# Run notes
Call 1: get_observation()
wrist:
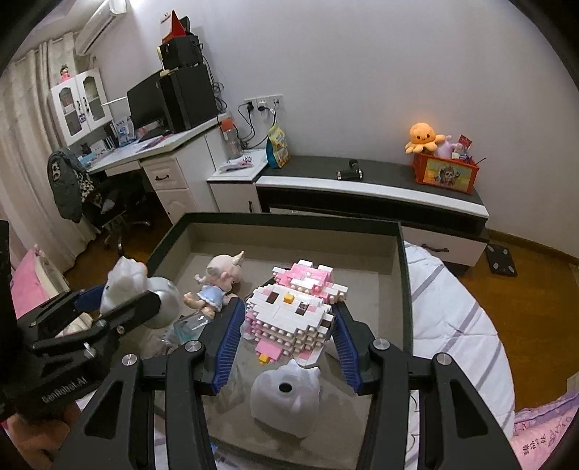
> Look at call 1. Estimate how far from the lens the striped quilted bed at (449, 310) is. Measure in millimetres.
Roughly 187 millimetres
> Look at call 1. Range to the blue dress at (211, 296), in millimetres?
Roughly 215 millimetres
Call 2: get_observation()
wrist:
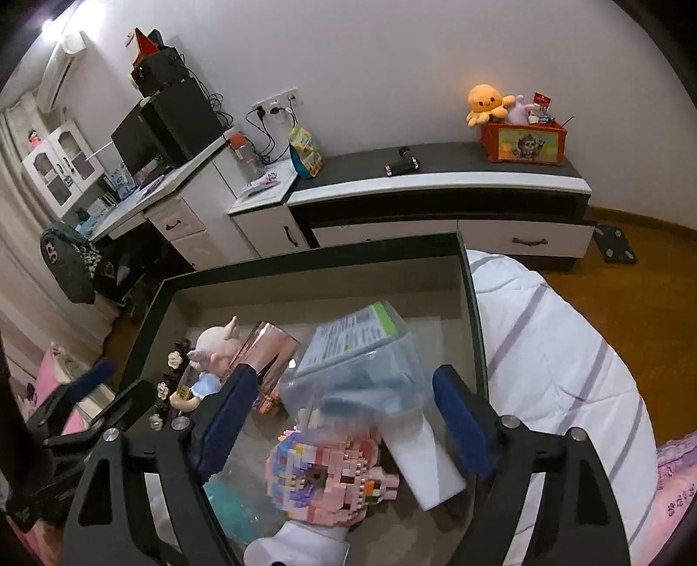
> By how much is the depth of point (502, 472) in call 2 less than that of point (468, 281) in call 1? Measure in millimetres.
873 millimetres
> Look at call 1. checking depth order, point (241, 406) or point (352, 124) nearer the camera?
Point (241, 406)
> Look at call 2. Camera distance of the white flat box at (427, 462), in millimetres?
Roughly 99 millimetres
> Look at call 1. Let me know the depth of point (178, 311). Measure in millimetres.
Roughly 160 millimetres
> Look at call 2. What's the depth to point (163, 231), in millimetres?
Roughly 1026 millimetres
